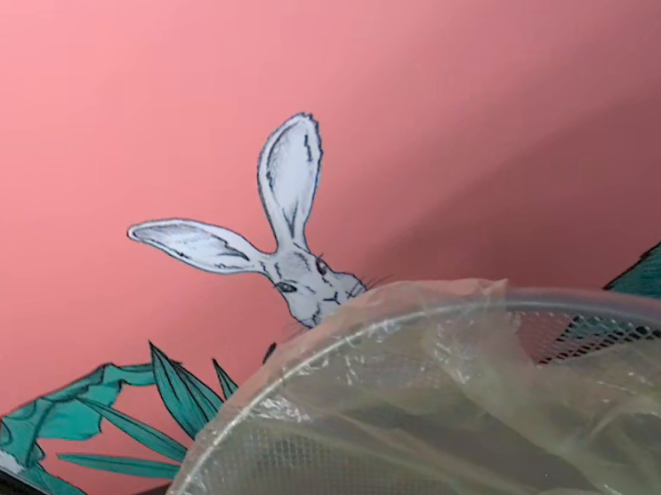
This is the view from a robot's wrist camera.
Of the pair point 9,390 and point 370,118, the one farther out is point 9,390.
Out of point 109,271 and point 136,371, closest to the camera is point 109,271.
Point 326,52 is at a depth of 15.6 inches.
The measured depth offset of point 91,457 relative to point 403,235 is 7.7 inches.
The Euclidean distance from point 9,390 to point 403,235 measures 17.2 inches.
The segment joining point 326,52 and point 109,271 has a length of 9.5 inches.
